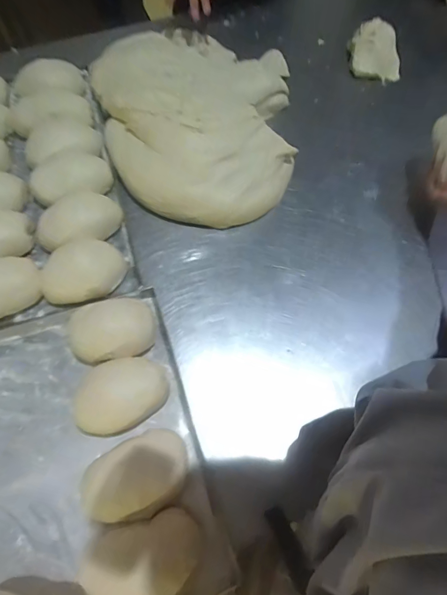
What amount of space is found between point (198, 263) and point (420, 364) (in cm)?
37.2

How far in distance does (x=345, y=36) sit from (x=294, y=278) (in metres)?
0.703

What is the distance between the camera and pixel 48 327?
55.8 centimetres

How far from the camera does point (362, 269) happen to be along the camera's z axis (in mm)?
626

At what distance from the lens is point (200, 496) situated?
1.563 ft

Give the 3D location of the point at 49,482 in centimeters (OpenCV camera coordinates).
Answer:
(-22.4, 23.9, 47.6)

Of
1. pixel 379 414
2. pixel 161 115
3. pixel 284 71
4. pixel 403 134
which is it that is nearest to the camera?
pixel 379 414

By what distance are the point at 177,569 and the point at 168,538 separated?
1.27 inches

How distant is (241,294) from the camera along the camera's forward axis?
1.957 feet

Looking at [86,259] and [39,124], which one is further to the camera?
[39,124]

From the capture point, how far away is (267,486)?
1.588ft

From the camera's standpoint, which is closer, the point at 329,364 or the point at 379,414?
the point at 379,414

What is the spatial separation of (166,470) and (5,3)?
161.4 cm

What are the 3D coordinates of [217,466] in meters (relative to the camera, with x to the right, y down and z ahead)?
(-0.008, 0.225, 0.492)

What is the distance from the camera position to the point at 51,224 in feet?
1.851

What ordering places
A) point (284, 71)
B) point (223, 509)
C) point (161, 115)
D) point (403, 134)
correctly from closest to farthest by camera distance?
point (223, 509)
point (161, 115)
point (284, 71)
point (403, 134)

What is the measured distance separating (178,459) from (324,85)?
83.0 centimetres

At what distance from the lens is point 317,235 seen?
25.63 inches

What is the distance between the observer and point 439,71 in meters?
0.855

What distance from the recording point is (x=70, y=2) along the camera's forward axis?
4.306 feet

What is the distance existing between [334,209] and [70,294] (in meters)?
0.485

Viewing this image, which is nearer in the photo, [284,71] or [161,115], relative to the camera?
[161,115]

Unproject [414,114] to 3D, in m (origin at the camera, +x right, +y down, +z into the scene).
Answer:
(0.472, -0.452, 0.910)
